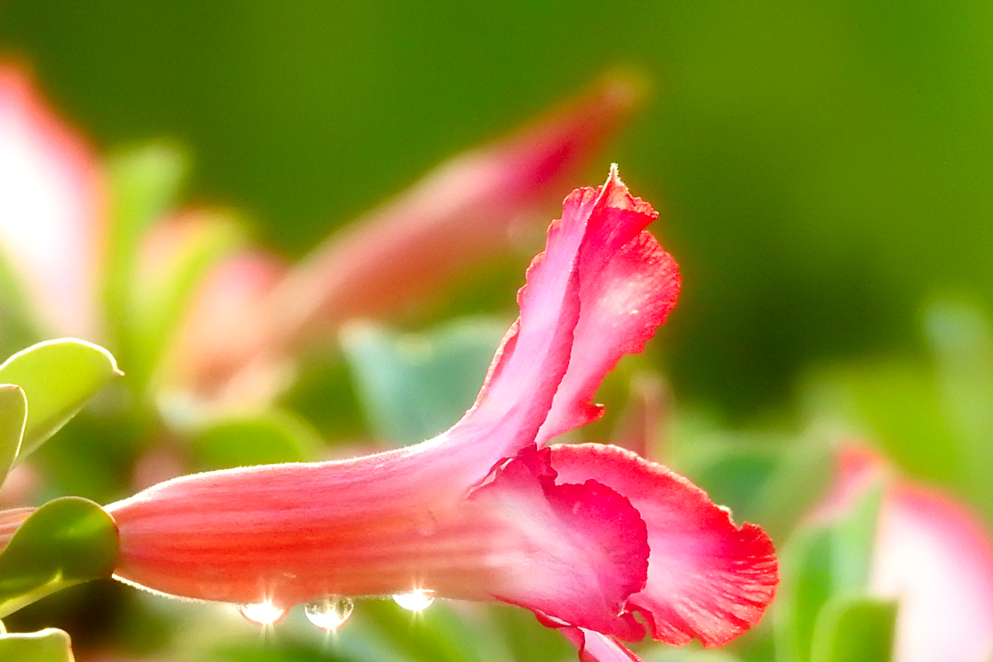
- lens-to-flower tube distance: 19.6 cm.
